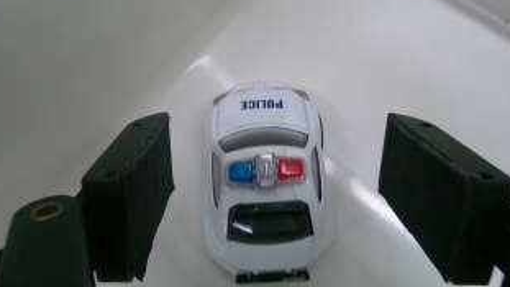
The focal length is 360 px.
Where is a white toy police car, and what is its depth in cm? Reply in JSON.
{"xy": [268, 214], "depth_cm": 10.7}
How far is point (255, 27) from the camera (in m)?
0.15
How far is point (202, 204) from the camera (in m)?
0.13
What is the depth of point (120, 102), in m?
0.13
